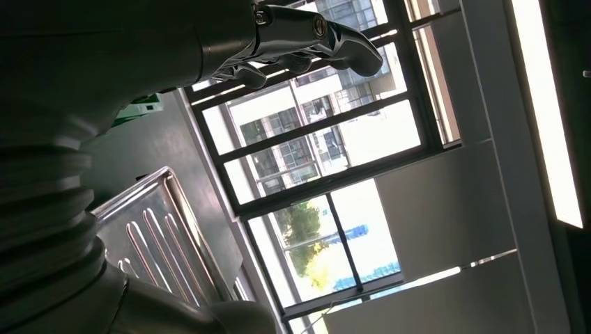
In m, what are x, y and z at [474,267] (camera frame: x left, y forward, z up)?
(-1.635, 2.735, -0.901)

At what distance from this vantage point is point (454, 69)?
2.451 metres

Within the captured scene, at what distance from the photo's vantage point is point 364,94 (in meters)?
2.668

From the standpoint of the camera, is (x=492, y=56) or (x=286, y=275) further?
(x=286, y=275)

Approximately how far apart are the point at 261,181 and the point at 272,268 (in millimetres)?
966

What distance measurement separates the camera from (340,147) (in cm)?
279.8

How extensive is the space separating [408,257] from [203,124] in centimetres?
230.0

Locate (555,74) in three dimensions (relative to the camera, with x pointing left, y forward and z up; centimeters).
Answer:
(-117.3, 134.8, 43.0)

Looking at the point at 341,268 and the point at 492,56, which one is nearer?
the point at 492,56

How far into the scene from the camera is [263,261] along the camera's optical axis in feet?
10.443

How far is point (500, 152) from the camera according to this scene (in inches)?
90.76

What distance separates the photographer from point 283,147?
2863mm

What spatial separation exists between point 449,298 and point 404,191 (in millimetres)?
1130

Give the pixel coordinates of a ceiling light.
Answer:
(547, 111)

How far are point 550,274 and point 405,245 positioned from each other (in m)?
1.138

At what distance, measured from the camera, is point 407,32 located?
250.0 centimetres

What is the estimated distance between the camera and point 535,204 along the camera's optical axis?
2355 mm
